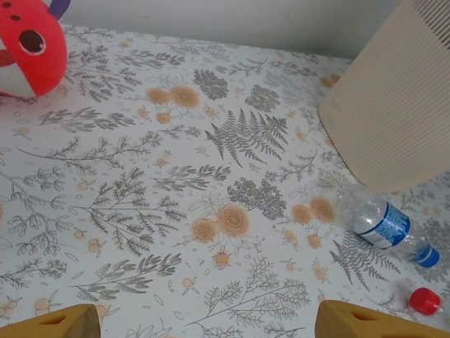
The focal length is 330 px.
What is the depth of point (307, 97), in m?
0.574
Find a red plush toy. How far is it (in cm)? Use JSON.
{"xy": [2, 45], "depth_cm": 29.7}
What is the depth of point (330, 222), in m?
0.450
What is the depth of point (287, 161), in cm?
47.5
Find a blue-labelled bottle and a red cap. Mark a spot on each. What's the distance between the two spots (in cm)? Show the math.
Blue-labelled bottle: pixel (364, 212), depth ≈ 42.2 cm
Red cap: pixel (424, 301), depth ≈ 40.1 cm
Gap across the image ≈ 12.8 cm
Depth gap = 42.2 − 40.1 = 2.1 cm
Straight-line distance = √(gap across the image² + depth gap²) = √(12.8² + 2.1²) = 13.0 cm
